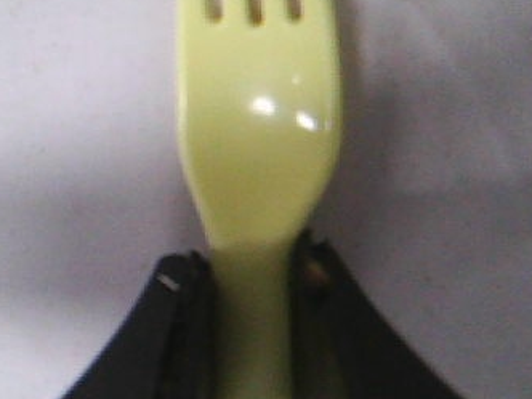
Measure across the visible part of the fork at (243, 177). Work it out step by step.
True size ≈ 2.1 cm
Opposite edges: (186, 177), (327, 177)
Apparent size = 327 - 186 = 141 px
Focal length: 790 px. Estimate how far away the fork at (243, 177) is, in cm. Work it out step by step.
Depth = focal length * true size / apparent size = 790 * 2.1 / 141 = 11.8 cm
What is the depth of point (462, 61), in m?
0.122
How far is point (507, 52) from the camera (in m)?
0.122
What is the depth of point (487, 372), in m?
0.130
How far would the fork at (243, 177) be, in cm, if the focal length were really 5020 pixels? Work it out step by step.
Depth = focal length * true size / apparent size = 5020 * 2.1 / 141 = 74.8 cm
